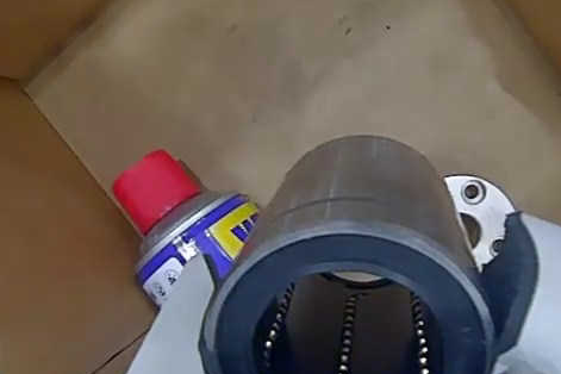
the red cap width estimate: 33 mm
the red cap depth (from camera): 257 mm
